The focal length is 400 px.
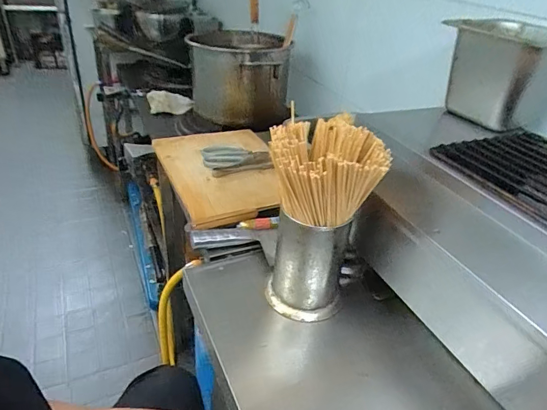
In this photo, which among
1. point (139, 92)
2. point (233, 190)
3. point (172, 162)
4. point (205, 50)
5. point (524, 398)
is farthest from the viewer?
point (139, 92)

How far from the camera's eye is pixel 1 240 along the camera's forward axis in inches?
70.78

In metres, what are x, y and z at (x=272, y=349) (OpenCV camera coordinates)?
(-0.002, 0.244, 0.669)

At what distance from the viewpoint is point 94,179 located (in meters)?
2.24

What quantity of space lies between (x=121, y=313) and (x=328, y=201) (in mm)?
1276

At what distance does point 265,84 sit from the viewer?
1100 millimetres

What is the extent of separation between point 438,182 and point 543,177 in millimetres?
126

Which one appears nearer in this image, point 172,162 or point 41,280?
point 172,162

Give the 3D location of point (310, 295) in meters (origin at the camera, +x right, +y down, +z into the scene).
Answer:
(0.051, 0.126, 0.551)

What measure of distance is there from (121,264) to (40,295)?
31.1cm

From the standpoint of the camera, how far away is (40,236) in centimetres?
184.0

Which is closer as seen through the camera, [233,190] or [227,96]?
[233,190]

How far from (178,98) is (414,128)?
93.6cm

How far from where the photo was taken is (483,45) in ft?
1.86

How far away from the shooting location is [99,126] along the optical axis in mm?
2170

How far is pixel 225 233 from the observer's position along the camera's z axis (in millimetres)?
670

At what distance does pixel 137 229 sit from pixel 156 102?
572 millimetres

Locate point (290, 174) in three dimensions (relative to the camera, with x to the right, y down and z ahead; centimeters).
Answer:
(1.8, -3.3, 42.6)

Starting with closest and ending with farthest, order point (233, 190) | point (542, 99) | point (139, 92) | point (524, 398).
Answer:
point (524, 398) → point (542, 99) → point (233, 190) → point (139, 92)

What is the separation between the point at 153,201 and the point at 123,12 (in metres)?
0.94

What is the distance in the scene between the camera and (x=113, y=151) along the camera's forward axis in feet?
7.10

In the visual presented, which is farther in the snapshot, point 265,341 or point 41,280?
point 41,280

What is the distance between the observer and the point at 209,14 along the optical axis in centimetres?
194.3
